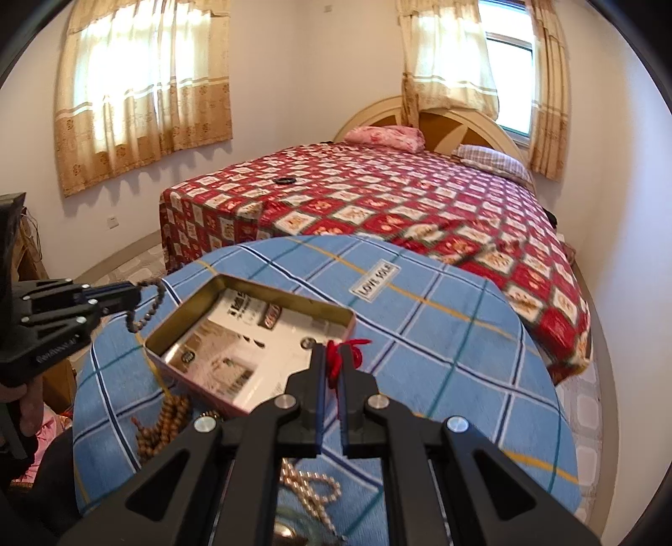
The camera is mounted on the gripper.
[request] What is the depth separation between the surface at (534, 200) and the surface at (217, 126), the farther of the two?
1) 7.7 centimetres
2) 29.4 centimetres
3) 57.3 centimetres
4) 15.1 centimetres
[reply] 3
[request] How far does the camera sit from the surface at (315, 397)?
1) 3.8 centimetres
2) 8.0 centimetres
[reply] 2
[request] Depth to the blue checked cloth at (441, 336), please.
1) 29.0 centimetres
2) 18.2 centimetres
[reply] 1
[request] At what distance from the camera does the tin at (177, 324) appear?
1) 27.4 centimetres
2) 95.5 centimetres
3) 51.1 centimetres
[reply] 1
